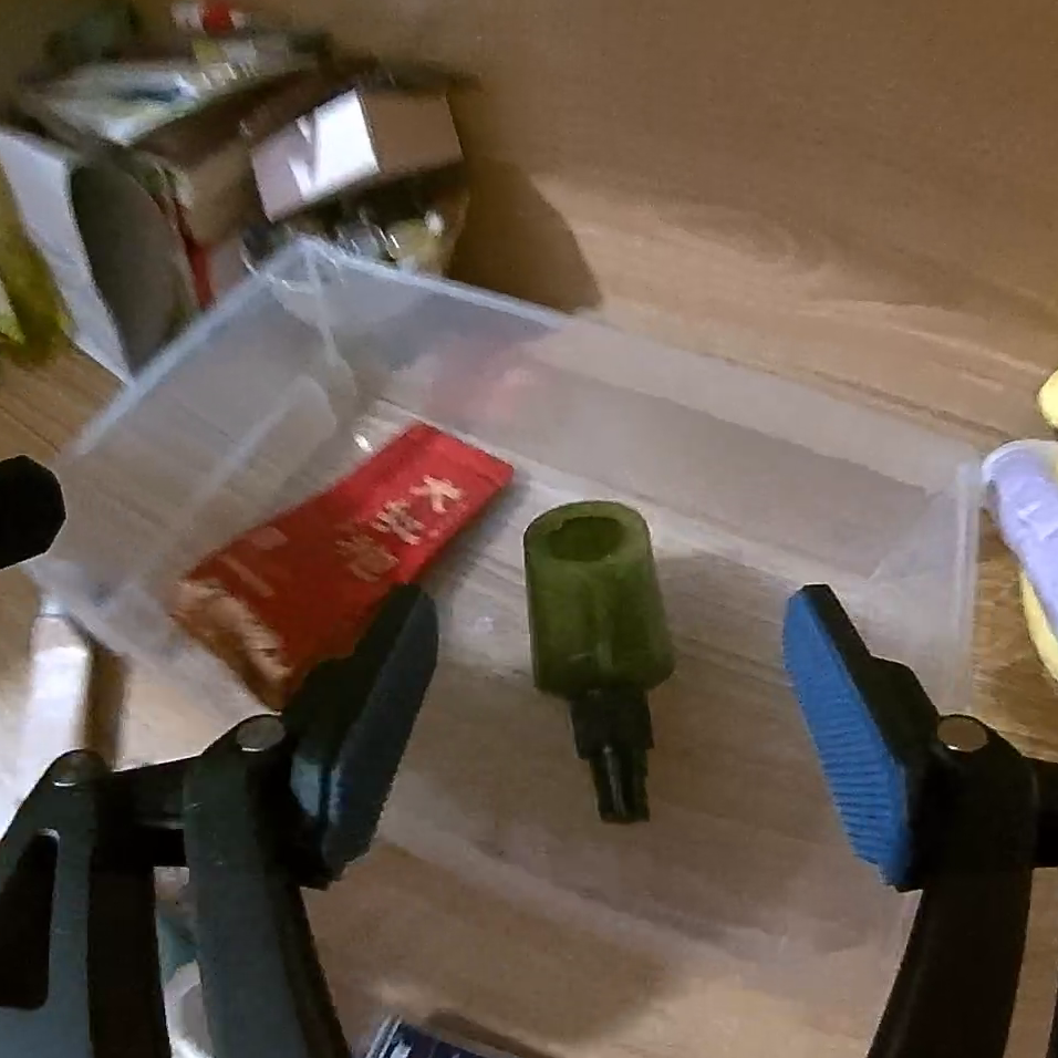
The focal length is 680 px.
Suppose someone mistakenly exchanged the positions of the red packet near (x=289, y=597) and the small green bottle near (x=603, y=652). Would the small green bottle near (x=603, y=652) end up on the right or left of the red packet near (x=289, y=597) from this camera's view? left
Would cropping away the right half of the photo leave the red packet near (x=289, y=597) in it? yes
